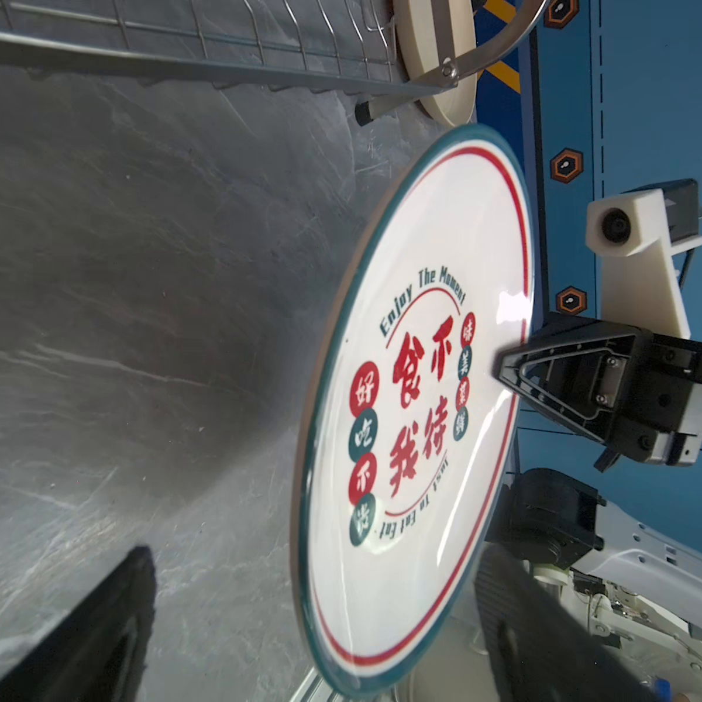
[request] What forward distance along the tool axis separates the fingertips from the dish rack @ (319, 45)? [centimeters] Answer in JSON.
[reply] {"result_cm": 29.4}
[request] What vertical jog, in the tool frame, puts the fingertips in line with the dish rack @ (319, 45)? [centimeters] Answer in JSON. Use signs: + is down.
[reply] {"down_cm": -14.3}
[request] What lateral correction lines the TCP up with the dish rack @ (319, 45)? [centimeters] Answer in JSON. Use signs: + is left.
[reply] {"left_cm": -0.5}
